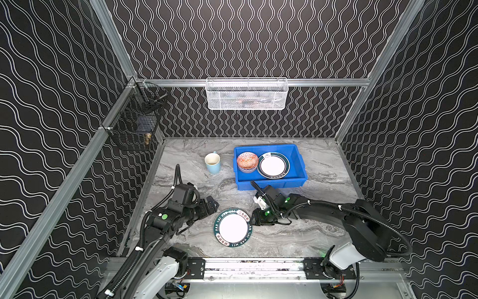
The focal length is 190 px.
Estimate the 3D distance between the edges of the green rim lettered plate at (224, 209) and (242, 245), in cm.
17.8
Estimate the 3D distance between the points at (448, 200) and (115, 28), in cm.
136.4
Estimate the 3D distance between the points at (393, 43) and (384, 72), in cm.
12.3
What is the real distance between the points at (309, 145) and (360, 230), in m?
0.814
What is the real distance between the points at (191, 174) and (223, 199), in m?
0.241
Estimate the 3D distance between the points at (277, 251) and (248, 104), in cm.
68.9
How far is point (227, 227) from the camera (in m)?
0.858
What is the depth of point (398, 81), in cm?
79.0
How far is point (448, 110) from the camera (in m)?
0.583
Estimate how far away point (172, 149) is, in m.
1.176
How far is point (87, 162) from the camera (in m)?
0.624
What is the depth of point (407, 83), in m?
0.748
